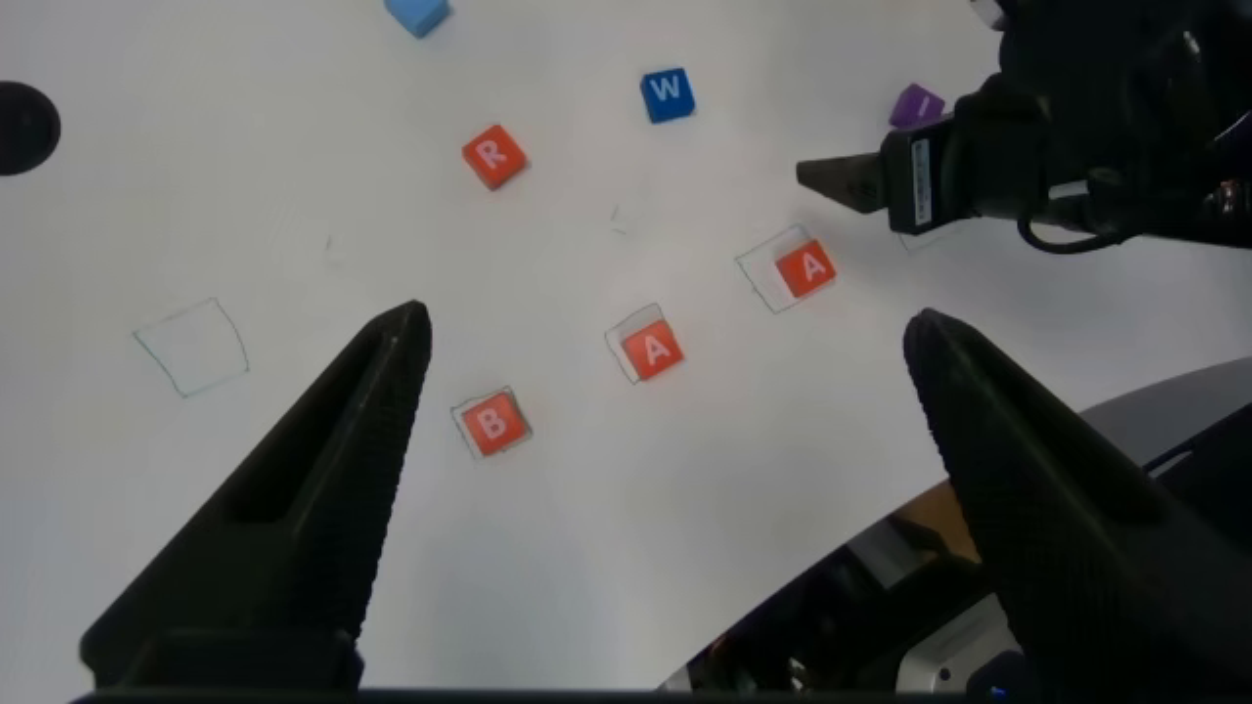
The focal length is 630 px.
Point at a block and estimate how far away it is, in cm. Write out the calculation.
Pixel: (668, 87)
Edge pixels: (662, 70), (674, 118)
Apparent size = sqrt((674 - 662)**2 + (118 - 70)**2) = 49 px
Physical size ~ 3.3 cm
Distance = focal length * physical size / apparent size = 630 * 3.3 / 49 = 42.4 cm
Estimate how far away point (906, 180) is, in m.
0.30
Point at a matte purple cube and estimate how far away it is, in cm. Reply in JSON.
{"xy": [924, 98], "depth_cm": 46.3}
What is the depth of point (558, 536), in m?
0.40
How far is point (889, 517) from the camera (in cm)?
45.2
